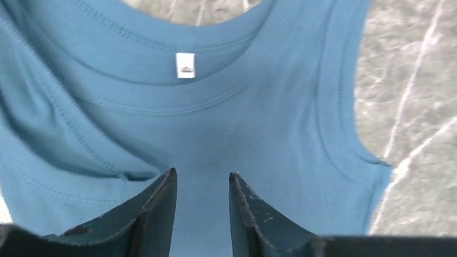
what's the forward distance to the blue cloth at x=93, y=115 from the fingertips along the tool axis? 4.9 centimeters
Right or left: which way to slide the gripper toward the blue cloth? Left
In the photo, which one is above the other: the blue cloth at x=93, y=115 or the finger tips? The blue cloth at x=93, y=115
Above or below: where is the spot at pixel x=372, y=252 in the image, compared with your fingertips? Below
